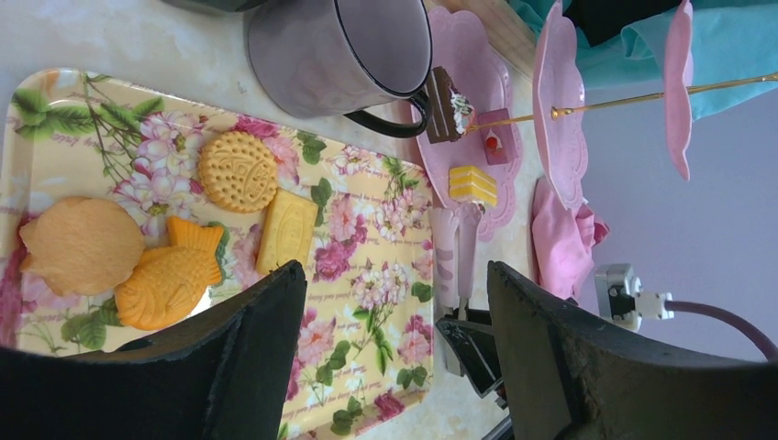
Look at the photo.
Explaining to a person looking back at the camera: is the brown snack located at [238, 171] on their right or left relative to the brown cake?
=> Right
If the brown cake and the brown snack traded places, would the brown snack then be on the left or right of the brown cake in the photo?
=> Right
